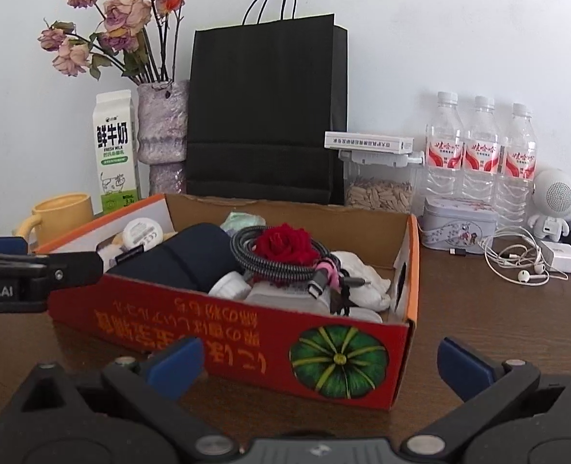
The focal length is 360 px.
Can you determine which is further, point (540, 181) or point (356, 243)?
point (540, 181)

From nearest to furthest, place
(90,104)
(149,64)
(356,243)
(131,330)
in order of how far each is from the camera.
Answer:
(131,330), (356,243), (149,64), (90,104)

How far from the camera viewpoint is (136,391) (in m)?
0.072

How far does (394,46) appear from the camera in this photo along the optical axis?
1.744 ft

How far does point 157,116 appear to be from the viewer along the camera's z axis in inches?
23.00

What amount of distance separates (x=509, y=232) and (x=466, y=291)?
0.229 meters

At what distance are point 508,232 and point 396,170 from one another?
0.226 m

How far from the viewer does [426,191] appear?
532mm

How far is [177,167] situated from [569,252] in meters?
0.656

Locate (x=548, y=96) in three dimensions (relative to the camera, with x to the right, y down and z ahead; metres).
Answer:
(0.434, -0.240, 0.457)

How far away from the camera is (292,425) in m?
0.198

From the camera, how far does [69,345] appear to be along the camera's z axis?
26.5cm

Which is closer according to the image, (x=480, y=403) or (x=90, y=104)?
(x=480, y=403)

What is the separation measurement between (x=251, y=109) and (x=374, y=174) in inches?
8.43

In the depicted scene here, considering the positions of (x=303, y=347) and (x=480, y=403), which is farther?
(x=303, y=347)

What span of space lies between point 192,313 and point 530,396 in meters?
0.197

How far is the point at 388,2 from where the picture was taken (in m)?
0.509

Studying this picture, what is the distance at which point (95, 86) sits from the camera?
77.8 centimetres

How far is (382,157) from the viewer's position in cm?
46.6

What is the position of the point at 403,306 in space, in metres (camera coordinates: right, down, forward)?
(0.074, 0.047, 0.215)

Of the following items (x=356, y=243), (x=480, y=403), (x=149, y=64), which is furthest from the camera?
(x=149, y=64)

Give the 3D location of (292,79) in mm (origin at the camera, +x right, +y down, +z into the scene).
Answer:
(7, -225, 500)

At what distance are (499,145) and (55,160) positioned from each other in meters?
1.107
